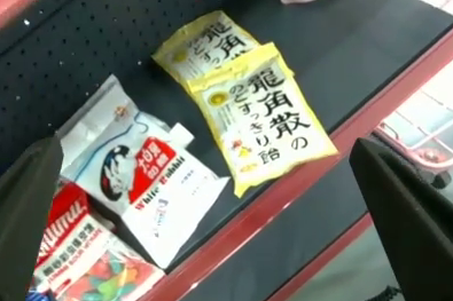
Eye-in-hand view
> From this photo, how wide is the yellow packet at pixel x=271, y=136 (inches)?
Around 4.9 in, I'd say.
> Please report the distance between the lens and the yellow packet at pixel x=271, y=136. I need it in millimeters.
Roughly 472 mm from the viewpoint.
